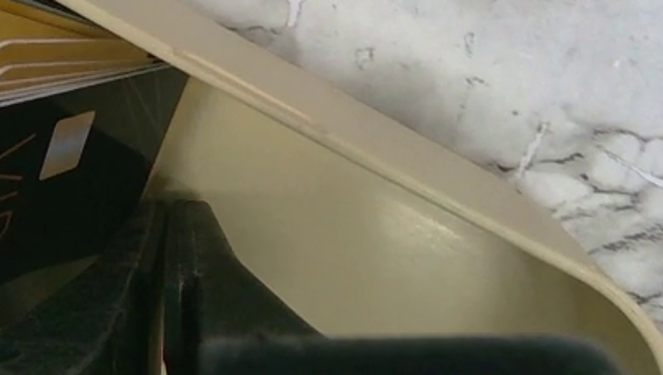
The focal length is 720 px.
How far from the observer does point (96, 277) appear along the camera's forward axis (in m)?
0.097

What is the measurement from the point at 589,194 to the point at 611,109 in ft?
0.061

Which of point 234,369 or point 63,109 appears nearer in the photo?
point 234,369

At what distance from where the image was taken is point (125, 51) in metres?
0.129

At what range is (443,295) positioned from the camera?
16.7 cm

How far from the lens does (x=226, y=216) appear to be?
0.159 metres

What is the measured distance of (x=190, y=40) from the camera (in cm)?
11.0

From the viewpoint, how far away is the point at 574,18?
0.482ft

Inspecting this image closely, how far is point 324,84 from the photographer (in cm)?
13.9

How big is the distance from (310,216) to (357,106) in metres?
0.032

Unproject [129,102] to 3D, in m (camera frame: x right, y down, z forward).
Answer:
(-0.039, -0.016, 0.133)

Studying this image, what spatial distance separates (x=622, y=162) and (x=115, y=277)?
0.361ft

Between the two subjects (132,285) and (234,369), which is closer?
(234,369)

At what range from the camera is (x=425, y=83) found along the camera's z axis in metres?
0.149

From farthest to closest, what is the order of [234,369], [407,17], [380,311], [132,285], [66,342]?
[380,311] → [407,17] → [132,285] → [66,342] → [234,369]

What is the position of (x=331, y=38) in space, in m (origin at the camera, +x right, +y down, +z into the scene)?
(0.000, -0.030, 0.144)

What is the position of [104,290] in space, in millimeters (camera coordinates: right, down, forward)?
(-30, 14, 92)

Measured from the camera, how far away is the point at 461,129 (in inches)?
6.04

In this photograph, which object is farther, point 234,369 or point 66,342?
point 66,342

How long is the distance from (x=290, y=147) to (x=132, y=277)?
64 mm

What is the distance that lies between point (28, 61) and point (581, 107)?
0.109 meters

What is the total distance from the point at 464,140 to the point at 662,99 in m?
0.039

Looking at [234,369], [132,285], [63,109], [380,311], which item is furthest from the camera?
[380,311]
